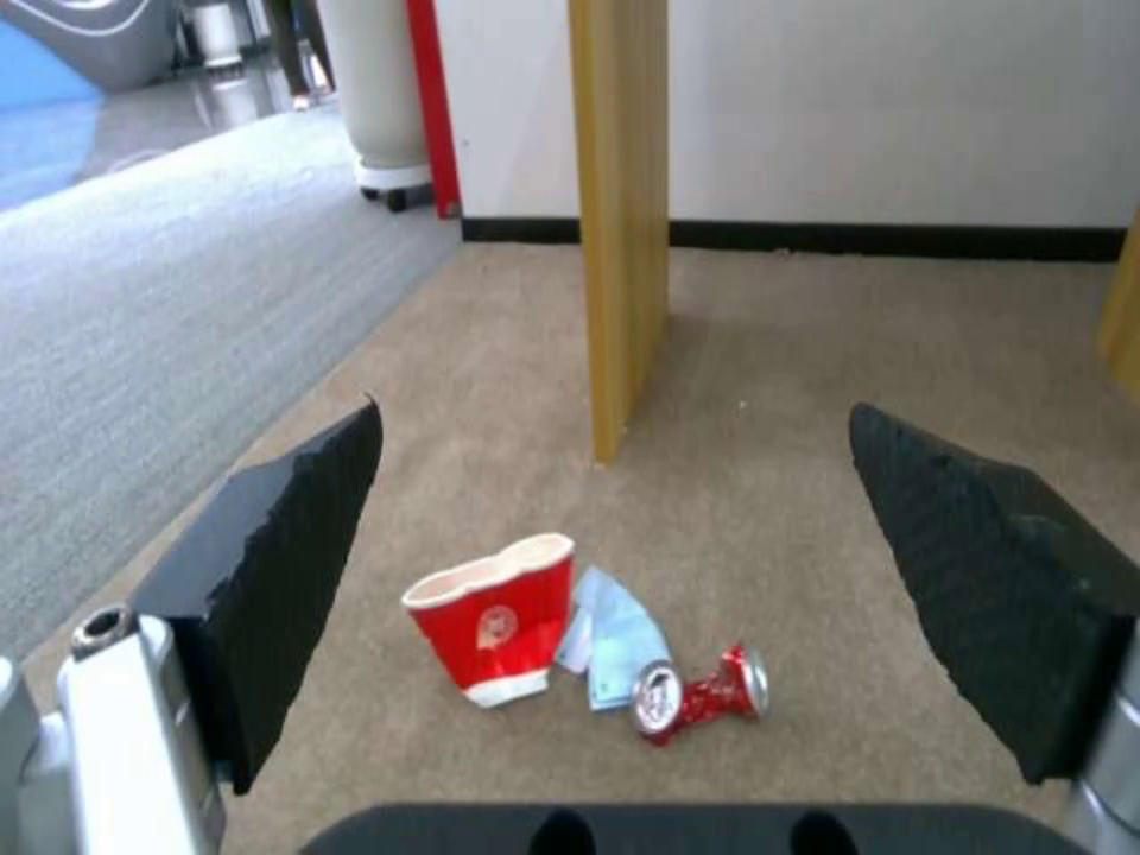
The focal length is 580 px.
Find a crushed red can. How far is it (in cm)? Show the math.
Pixel: (666, 704)
Opposite edges: (632, 710), (764, 673)
Size in the image = sqrt((764 - 632)**2 + (710 - 673)**2) = 137 px
Actual size ~ 11.3 cm
Distance = focal length * actual size / size in the image = 580 * 11.3 / 137 = 47.8 cm
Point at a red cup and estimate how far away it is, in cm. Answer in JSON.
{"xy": [493, 613], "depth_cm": 49.4}
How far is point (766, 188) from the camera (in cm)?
111.4
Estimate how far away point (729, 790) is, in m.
0.446
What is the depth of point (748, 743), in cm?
46.7
